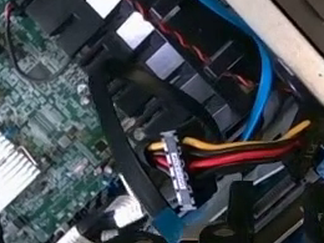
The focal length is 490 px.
What's the straight distance from point 211,117 over to the red-yellow-black power lead located at 230,151?

8 centimetres

How much extra distance from the camera does point 211,117 have compared with the red-yellow-black power lead located at 230,151?

8 centimetres

Is point 284,226 set back farther from the camera than point 271,44?

yes

I'd like to know the distance between point 97,41 and point 98,217.

11 centimetres

How far is point 260,207 from me, looking through this camera?

19 centimetres

how far past point 97,41 is point 98,217, depth-wise

5 centimetres

I'm checking: point 110,117 further than 20 centimetres from the camera?

no

Next, the distance between point 271,44 and point 260,207.

7 centimetres

